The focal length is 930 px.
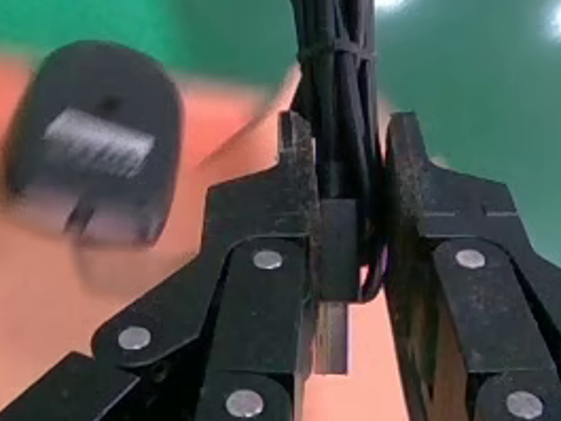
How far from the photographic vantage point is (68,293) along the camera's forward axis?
379 millimetres

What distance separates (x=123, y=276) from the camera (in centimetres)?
39.0

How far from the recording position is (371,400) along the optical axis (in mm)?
425

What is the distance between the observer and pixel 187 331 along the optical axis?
10.7 centimetres
